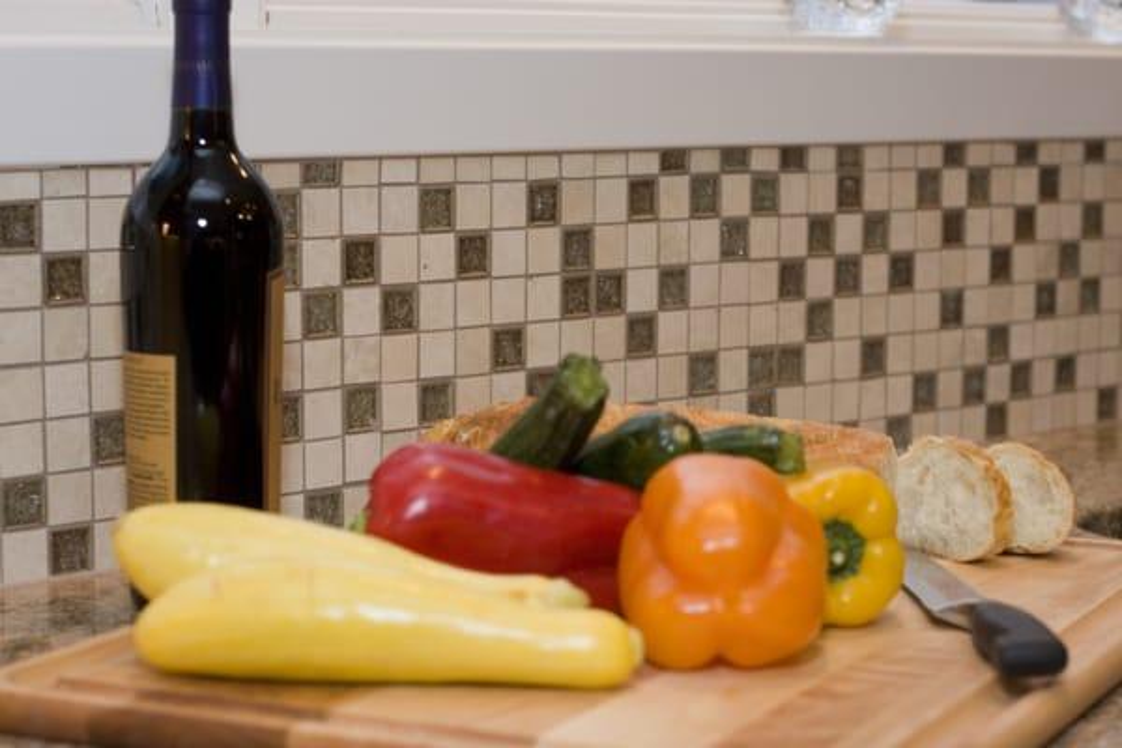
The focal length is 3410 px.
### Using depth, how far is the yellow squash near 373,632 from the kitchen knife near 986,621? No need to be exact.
1 foot

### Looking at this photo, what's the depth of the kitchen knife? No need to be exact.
5 feet

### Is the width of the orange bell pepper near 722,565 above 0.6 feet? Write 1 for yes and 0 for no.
0

